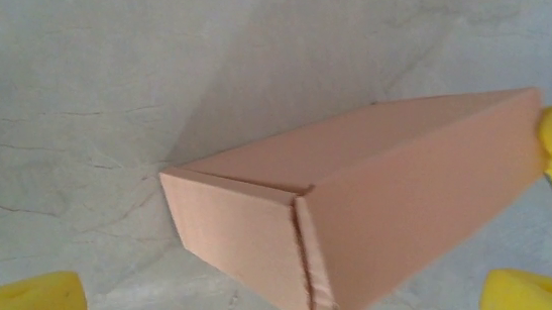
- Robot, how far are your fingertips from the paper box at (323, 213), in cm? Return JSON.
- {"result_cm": 2.4}
